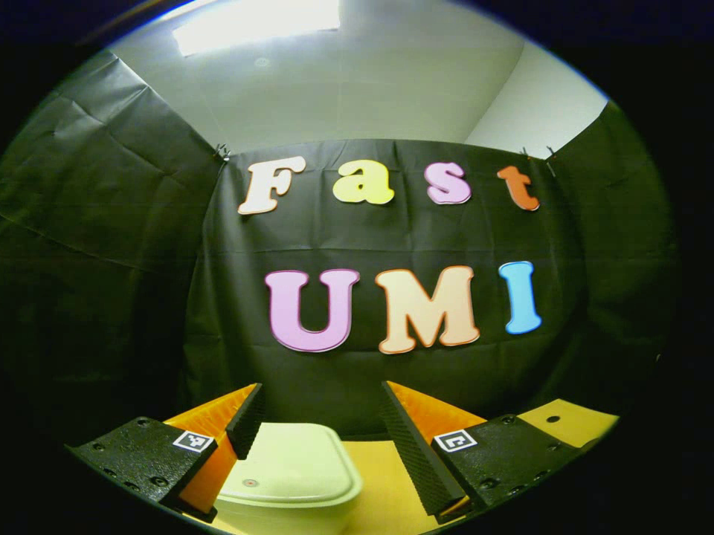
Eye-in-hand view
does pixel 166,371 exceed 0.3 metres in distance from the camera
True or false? True.
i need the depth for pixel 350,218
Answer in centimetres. 81.2 centimetres.
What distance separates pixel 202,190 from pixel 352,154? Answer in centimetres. 65.0 centimetres.
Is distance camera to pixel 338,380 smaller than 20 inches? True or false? False.
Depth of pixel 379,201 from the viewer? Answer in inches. 32.5 inches.
